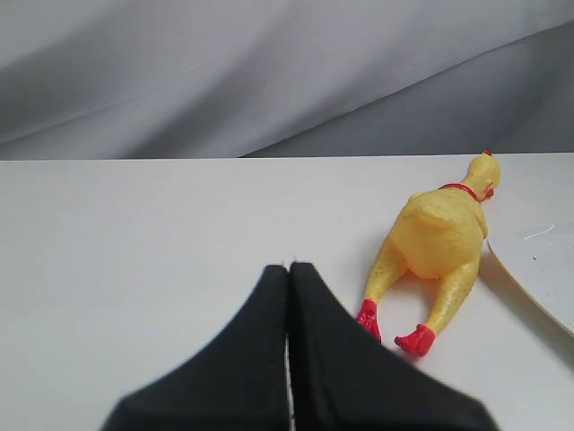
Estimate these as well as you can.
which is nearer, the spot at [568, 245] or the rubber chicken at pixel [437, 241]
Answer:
The rubber chicken at pixel [437, 241].
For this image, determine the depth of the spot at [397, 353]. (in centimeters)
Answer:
34.2 cm.
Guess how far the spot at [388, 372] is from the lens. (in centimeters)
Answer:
6.6 cm.
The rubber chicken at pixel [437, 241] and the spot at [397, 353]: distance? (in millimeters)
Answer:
93 mm.
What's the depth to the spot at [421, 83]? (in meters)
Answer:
0.842 m.
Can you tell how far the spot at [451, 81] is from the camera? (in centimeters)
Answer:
84.7 cm.
